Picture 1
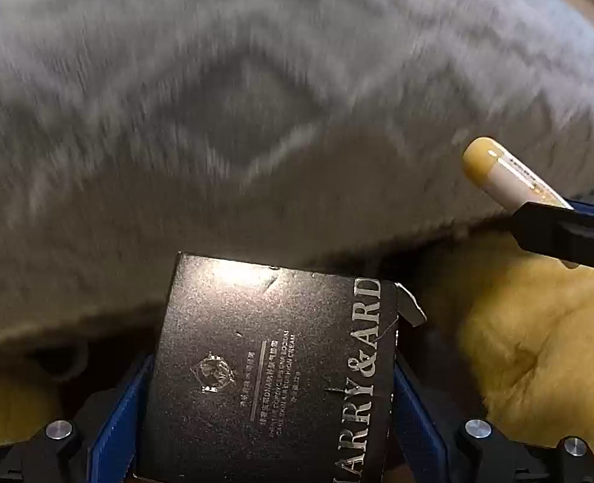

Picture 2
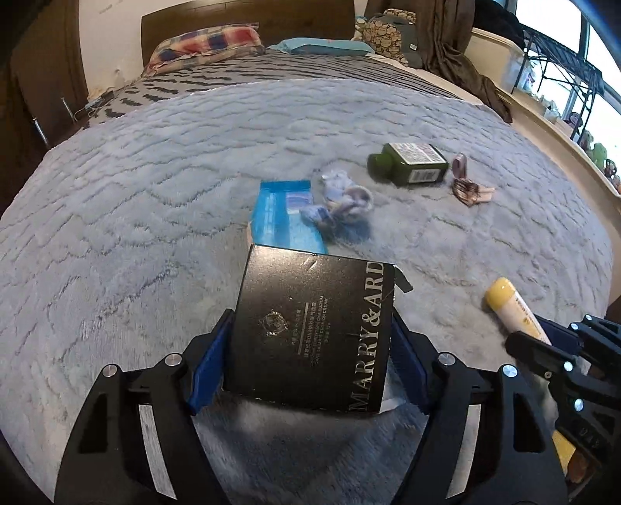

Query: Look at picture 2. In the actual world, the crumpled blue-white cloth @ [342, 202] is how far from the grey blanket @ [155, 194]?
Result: Roughly 16.7 centimeters.
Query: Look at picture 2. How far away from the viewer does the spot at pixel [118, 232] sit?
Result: 15.1 centimeters from the camera.
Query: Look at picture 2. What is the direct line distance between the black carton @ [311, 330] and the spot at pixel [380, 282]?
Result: Straight line: 3.8 centimeters.
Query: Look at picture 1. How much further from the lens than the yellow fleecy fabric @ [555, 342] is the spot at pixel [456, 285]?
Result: It's 13.9 centimeters deeper.
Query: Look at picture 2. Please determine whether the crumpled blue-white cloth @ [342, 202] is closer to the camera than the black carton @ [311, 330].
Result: No
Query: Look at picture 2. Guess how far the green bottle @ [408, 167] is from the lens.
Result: 18.8 centimeters or so.
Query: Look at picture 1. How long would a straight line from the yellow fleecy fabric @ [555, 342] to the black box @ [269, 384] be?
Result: That's roughly 35.2 centimeters.
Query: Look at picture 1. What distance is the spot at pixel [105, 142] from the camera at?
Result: That's 11.2 centimeters.
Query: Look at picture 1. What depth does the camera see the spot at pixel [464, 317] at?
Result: Estimated at 41.9 centimeters.
